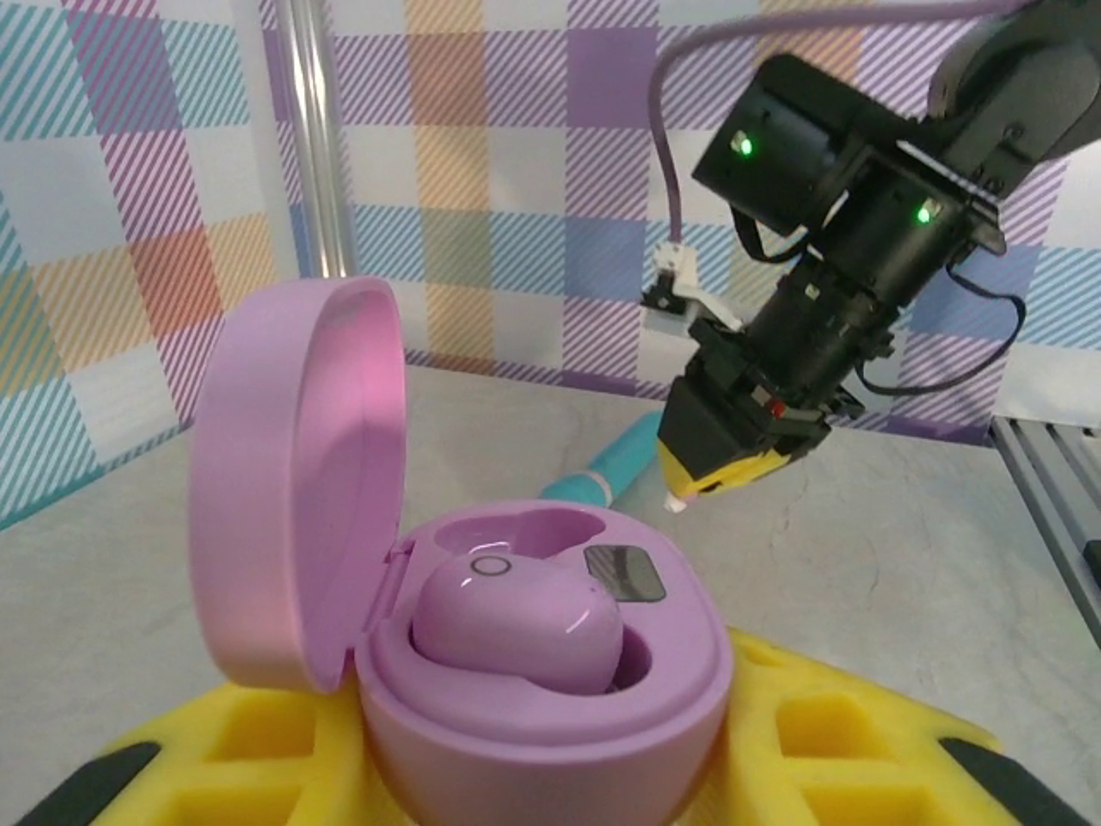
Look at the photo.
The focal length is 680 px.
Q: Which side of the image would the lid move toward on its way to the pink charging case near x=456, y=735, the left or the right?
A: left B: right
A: B
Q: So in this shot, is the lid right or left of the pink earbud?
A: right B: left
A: B
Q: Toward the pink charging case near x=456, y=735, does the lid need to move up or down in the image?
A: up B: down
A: B
